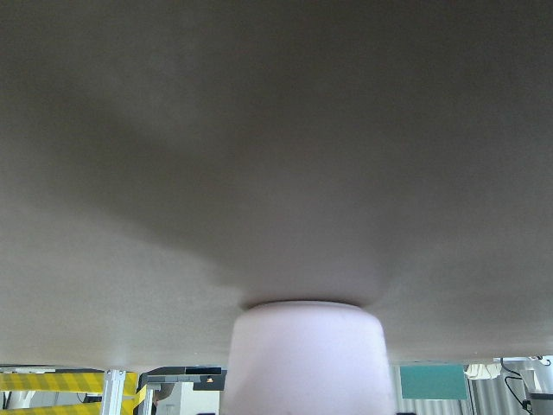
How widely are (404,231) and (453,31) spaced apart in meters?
0.048

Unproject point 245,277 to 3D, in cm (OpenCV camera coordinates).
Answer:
(-0.8, 1.8, 11.0)

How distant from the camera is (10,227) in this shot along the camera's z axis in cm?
7.4

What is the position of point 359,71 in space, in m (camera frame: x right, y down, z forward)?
(0.008, -0.013, 0.037)

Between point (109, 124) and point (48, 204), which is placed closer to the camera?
point (109, 124)

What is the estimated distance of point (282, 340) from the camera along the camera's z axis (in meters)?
0.145

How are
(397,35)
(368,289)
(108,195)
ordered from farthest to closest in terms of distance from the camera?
(368,289), (108,195), (397,35)

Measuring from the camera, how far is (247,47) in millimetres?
33

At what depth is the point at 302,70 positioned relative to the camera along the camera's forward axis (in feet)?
0.121

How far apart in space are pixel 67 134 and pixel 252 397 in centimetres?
11.8

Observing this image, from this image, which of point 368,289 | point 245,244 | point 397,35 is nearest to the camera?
point 397,35

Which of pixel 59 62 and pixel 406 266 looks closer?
pixel 59 62

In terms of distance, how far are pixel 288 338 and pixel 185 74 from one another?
12.4 centimetres

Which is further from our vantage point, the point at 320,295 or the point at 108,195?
the point at 320,295

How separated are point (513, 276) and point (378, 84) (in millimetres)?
98

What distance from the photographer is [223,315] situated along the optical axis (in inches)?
7.02

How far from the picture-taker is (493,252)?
9.0 centimetres

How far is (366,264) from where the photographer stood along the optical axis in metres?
0.097

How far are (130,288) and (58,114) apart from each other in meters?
0.091

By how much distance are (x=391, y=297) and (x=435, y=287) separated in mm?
18

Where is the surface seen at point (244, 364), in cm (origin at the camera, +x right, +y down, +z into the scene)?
(-1.2, 5.7, 14.8)

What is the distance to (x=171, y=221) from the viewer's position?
0.071 meters

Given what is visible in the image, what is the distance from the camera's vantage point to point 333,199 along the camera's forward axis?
0.063 metres
